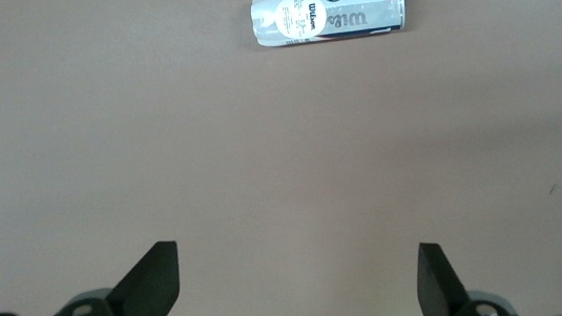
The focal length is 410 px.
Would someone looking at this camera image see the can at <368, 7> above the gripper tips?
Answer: Yes.
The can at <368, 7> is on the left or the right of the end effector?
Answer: Pretty sure it's right.
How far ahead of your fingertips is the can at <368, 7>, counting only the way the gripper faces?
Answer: The can at <368, 7>: 16.0 inches.
